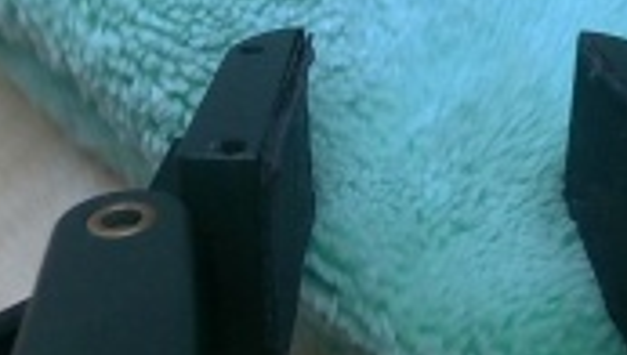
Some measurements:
point 523,114 distance from lens: 0.109 metres
closest to lens, point 280,284 or point 549,150: point 280,284
point 530,52 depth value: 0.116 metres
